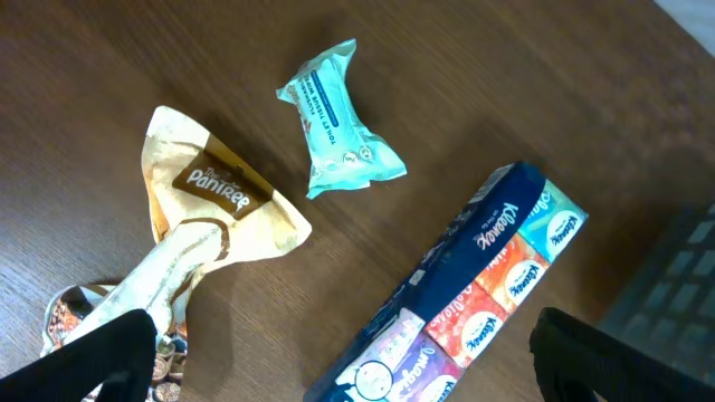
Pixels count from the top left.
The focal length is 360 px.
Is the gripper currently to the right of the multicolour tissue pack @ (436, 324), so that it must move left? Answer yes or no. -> no
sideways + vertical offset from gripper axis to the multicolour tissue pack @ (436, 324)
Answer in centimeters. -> 5.8 centimeters right / 12.7 centimeters down
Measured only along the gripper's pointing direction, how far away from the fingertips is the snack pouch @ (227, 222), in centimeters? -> about 16.5 centimeters
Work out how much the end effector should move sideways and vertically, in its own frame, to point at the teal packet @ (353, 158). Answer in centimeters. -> 0.3 centimeters left / 2.2 centimeters down
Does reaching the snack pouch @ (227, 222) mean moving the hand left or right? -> left
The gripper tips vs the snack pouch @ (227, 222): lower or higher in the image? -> lower
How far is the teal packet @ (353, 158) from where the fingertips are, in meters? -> about 0.200 meters
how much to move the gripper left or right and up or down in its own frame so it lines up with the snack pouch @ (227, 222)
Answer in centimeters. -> 9.7 centimeters left / 6.1 centimeters down
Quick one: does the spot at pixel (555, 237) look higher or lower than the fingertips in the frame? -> higher
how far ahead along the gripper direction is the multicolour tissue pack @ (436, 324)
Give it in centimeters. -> about 13.0 centimeters
